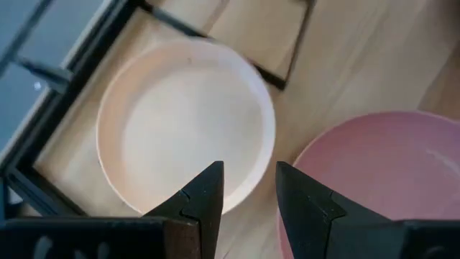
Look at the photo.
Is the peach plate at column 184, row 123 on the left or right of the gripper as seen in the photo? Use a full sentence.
The side of the gripper that the peach plate at column 184, row 123 is on is the left.
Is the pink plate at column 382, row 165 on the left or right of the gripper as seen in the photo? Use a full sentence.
The side of the gripper that the pink plate at column 382, row 165 is on is the right.
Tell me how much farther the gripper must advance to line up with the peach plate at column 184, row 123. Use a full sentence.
The along-axis distance from the fingertips to the peach plate at column 184, row 123 works out to 14.5 cm.
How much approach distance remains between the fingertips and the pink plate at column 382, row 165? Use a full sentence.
The approach depth from the fingertips to the pink plate at column 382, row 165 is about 10.0 cm.
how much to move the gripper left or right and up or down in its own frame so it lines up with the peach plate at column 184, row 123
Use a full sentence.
The in-plane displacement from the gripper axis to the peach plate at column 184, row 123 amounts to 6.2 cm to the left and 2.2 cm down.
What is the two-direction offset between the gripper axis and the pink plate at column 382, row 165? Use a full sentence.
To center the pink plate at column 382, row 165 on the tool axis, the gripper moves 13.3 cm to the right and 5.0 cm down.
